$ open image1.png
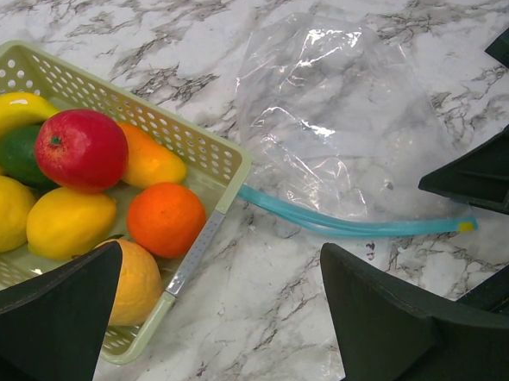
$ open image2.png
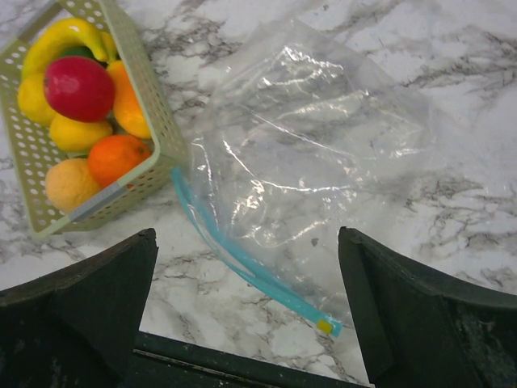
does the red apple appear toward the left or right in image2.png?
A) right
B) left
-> B
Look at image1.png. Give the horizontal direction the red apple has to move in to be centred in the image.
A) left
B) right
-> B
